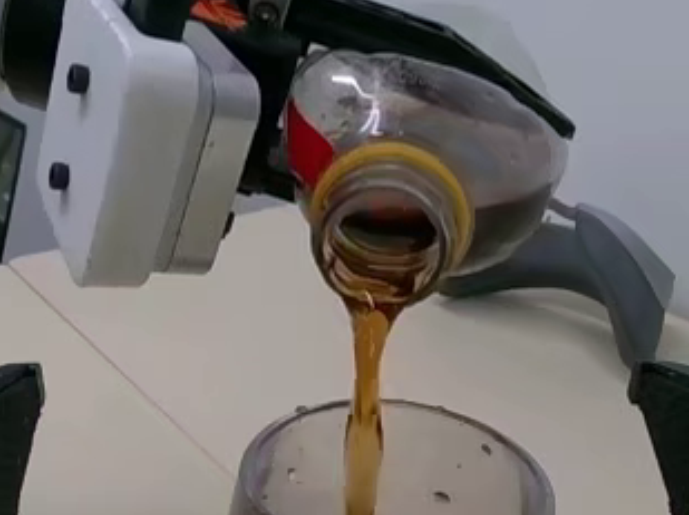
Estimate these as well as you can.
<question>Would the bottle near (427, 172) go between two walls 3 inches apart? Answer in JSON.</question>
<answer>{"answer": true}</answer>
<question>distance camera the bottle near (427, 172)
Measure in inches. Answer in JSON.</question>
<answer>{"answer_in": 6.5}</answer>
